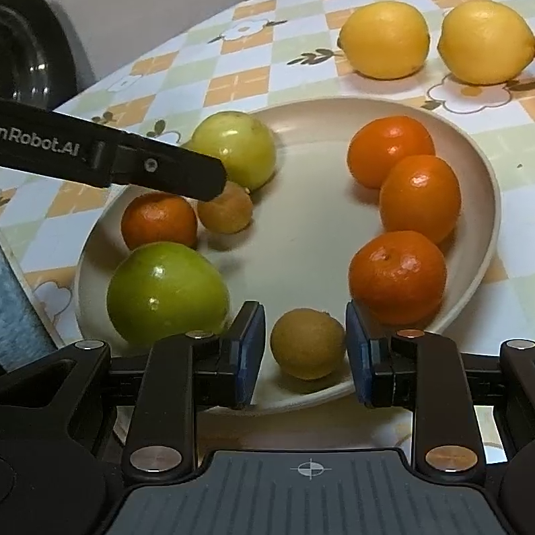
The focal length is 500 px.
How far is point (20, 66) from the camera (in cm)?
115.0
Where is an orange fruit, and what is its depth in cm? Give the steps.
Pixel: (400, 271)
Edges: (348, 278), (446, 278)
Span in the image = 446 − 348 = 98 px
Real span ≈ 3.5 cm
Depth = focal length × real span / span in the image = 500 × 3.5 / 98 = 17.9 cm
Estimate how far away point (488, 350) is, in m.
0.168
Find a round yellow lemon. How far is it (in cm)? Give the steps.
Pixel: (381, 38)
Edges: (338, 40), (430, 40)
Span in the image = 430 − 338 = 92 px
Real span ≈ 6.4 cm
Depth = focal length × real span / span in the image = 500 × 6.4 / 92 = 34.8 cm
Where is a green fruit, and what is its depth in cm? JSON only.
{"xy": [165, 289], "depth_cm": 17.5}
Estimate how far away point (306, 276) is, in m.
0.217
